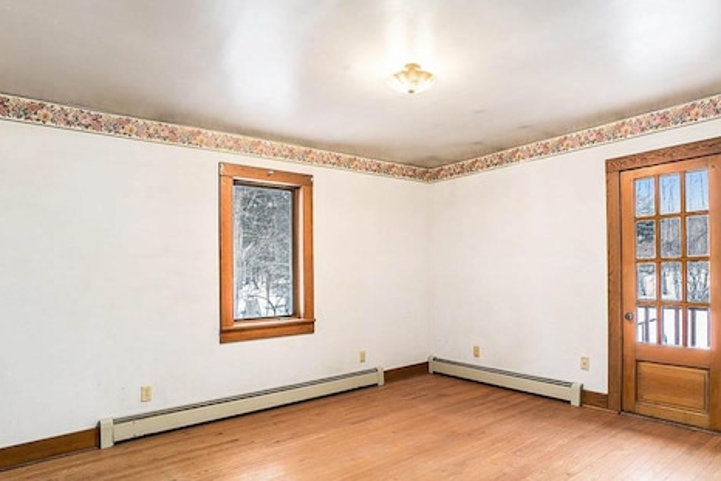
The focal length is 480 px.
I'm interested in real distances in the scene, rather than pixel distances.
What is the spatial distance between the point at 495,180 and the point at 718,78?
2.32m

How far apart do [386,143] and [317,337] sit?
2.09 m

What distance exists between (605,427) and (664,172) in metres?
2.11

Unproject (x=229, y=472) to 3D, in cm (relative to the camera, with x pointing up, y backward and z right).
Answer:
(-150, -311, -83)

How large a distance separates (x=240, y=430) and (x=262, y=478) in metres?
1.01

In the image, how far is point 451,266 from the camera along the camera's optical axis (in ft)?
18.5

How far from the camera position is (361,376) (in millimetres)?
5066

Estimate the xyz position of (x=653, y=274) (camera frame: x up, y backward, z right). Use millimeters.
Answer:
(-279, -3699, 2425)

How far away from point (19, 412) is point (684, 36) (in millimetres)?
4816

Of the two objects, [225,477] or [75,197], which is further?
[75,197]

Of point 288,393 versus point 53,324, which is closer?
point 53,324

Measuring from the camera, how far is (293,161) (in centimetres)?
494

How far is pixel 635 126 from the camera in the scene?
3862 millimetres

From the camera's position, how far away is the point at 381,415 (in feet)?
13.6

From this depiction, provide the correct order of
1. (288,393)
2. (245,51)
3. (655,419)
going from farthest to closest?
1. (288,393)
2. (655,419)
3. (245,51)

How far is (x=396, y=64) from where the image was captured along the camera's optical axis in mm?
2951

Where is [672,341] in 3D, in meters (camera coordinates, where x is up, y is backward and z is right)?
(-0.81, -3.55, 2.51)

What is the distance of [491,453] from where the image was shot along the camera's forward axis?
10.3 feet

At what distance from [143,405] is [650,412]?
4131 millimetres

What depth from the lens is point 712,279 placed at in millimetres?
3315

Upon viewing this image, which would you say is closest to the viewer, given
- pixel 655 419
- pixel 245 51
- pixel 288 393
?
pixel 245 51

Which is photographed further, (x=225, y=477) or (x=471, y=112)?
(x=471, y=112)

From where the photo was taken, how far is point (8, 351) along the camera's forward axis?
3.52m
